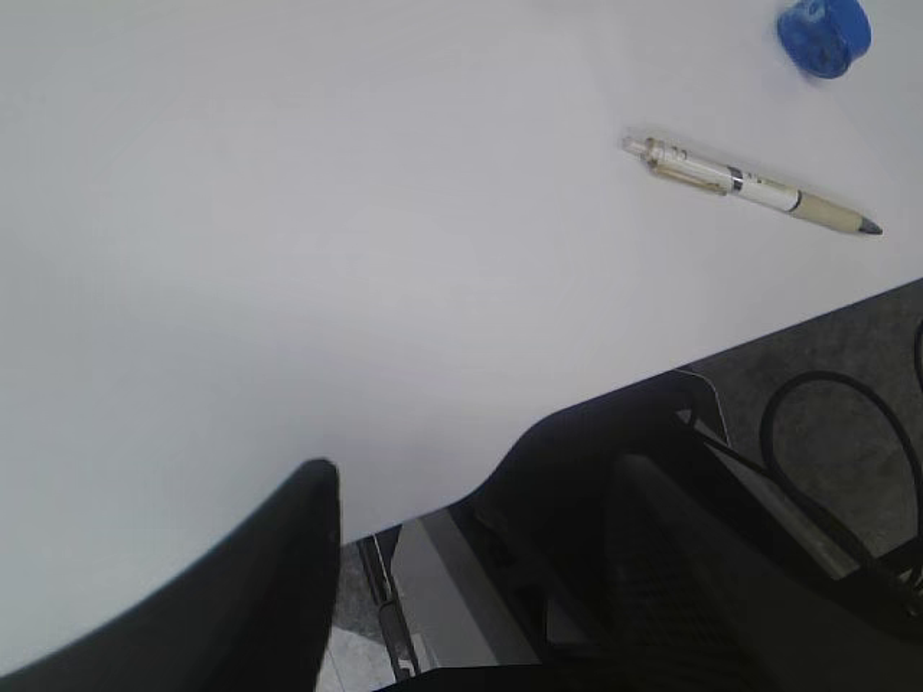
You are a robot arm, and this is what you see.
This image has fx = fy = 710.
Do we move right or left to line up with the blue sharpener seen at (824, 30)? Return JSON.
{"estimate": "right"}
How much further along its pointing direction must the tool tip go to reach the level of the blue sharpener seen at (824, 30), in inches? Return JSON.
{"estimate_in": 10.7}
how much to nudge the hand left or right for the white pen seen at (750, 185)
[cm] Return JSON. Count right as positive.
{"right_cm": 14.0}
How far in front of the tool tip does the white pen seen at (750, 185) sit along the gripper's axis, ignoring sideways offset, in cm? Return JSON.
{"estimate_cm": 25.7}
